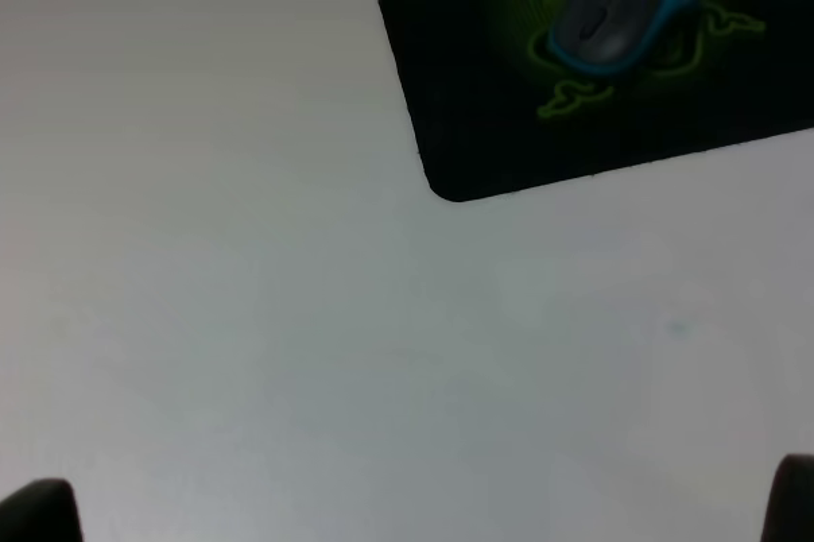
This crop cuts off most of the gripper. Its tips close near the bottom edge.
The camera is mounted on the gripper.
Identify whether the mouse is left or right of the gripper in the image.
A: right
B: left

A

Would moving the gripper 80 centimeters in its pointing direction leave it still before the mouse?
A: No
B: Yes

A

In the hand cam, gripper up or down to aim squarely at the mouse?
A: up
B: down

A

